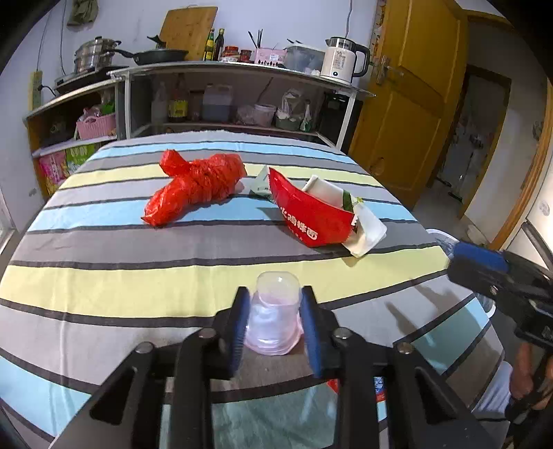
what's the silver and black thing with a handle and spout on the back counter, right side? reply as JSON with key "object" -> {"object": "electric kettle"}
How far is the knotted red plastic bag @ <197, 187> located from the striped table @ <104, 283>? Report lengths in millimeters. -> 125
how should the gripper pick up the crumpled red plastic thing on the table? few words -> Pinch gently at the bunched middle
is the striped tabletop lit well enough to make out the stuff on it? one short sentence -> Yes, the tabletop is bright enough to see the items on it clearly.
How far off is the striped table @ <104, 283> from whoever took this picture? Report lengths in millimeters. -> 125
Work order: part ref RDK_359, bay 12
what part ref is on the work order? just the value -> RDK_359
